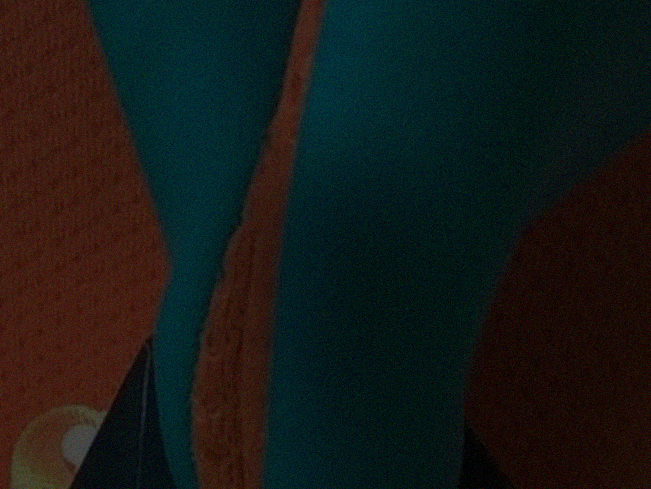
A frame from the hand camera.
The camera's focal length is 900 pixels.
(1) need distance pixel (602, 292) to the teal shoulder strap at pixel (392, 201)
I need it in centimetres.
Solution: roughly 5.7 cm
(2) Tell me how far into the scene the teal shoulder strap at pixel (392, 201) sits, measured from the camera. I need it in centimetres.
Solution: roughly 6.0 cm
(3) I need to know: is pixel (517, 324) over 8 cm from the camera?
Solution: yes
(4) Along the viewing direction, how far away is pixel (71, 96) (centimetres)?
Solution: roughly 11.2 cm
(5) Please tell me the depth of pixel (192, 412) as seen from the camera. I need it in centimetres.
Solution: roughly 6.8 cm
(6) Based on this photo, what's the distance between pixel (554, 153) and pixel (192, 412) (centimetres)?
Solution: roughly 3.2 cm
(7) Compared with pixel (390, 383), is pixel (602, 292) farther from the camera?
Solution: yes
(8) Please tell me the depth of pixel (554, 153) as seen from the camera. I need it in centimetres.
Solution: roughly 6.5 cm
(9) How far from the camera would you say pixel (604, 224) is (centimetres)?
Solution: roughly 10.7 cm
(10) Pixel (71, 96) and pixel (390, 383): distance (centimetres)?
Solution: roughly 6.5 cm
